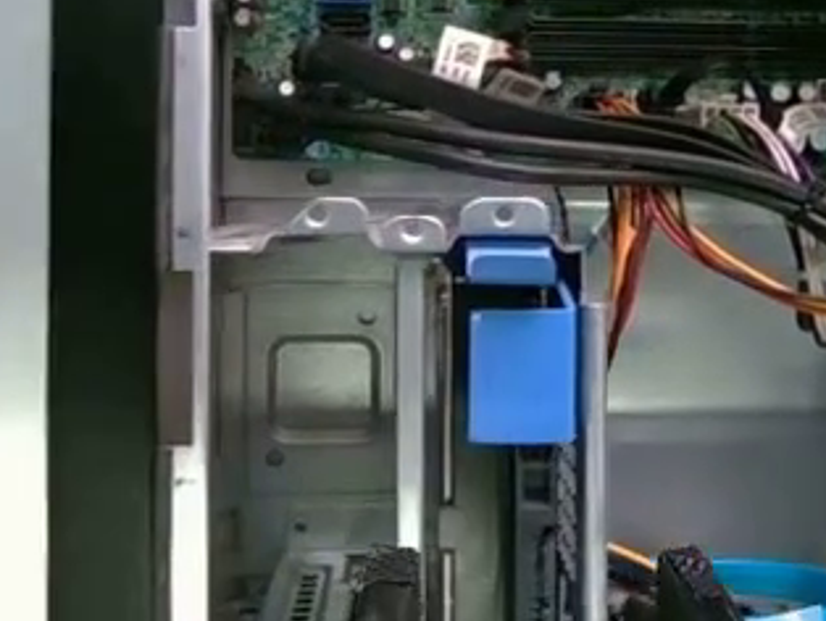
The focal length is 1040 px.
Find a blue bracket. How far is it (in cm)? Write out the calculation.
Pixel: (524, 348)
Edges: (520, 240), (520, 446)
Span in the image = 446 - 240 = 206 px
Physical span ≈ 4.0 cm
Distance from the camera = focal length * physical span / span in the image = 1040 * 4.0 / 206 = 20.2 cm
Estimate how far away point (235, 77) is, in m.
0.331
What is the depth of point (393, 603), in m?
0.124
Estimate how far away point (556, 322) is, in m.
0.205
